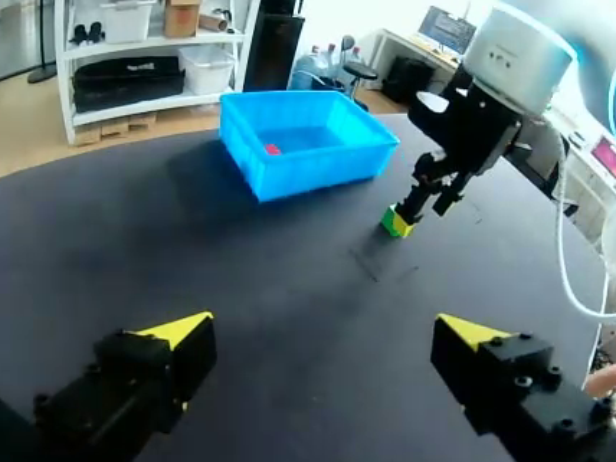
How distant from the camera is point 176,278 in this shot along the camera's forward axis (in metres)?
0.275

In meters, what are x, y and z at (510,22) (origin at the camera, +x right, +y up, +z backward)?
(0.165, 0.169, -0.162)

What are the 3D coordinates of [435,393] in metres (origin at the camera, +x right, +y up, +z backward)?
(0.122, -0.163, -0.249)

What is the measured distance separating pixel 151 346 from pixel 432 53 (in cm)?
281.0

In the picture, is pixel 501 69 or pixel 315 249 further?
pixel 315 249

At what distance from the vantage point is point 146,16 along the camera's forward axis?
3.467 feet

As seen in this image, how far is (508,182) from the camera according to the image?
2.065 ft

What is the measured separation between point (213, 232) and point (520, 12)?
14.64 inches

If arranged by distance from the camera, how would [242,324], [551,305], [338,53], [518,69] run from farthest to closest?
[338,53] > [551,305] > [242,324] > [518,69]

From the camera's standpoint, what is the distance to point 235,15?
1585 mm

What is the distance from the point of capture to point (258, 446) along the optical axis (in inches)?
7.56

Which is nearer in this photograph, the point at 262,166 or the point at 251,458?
the point at 251,458

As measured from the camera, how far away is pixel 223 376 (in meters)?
0.226

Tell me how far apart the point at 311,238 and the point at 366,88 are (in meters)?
2.896

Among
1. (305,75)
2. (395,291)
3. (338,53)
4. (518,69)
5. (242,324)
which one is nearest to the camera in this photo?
(518,69)

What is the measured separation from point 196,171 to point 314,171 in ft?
0.519

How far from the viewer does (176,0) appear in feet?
3.490

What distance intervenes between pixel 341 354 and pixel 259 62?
201.8cm

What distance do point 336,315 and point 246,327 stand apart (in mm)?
87

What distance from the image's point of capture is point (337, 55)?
222.1cm

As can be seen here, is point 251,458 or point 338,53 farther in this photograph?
point 338,53

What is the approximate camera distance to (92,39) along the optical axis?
1.054m

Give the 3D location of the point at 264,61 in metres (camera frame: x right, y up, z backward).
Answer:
(-0.311, 1.141, -1.808)
